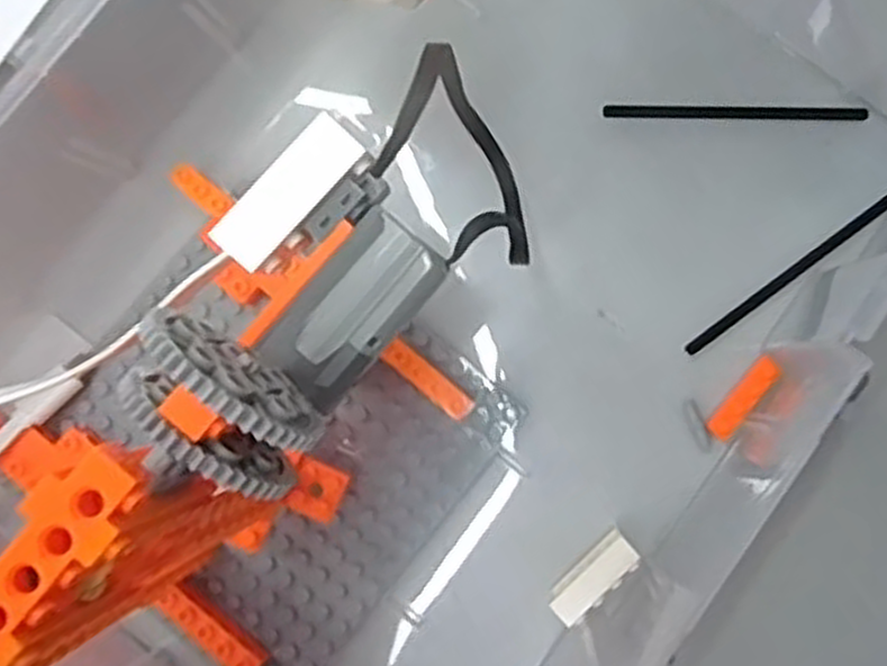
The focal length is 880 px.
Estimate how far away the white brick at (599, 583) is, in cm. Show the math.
Opposite edges: (555, 616), (630, 543)
True size ≈ 3.4 cm
Size in pixels = √((630 - 555)² + (616 - 543)²) = 105 px
Distance = focal length · true size / size in pixels = 880 · 3.4 / 105 = 28.5 cm
